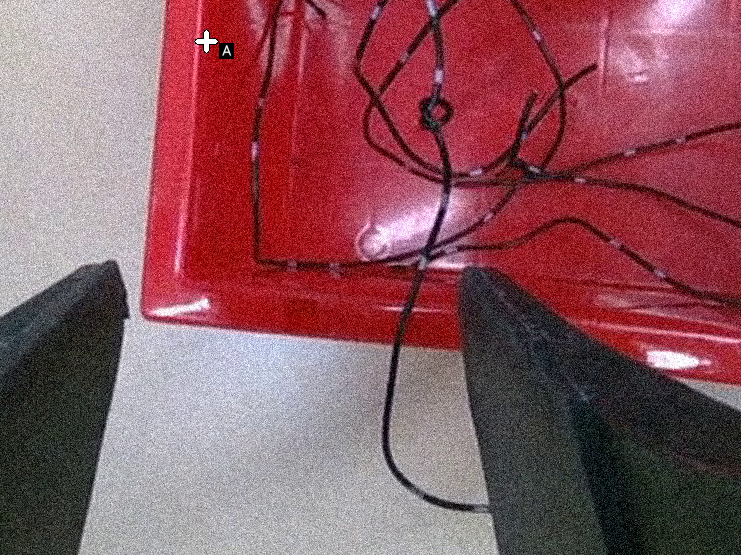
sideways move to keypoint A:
Left 19 mm.
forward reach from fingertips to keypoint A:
59 mm.
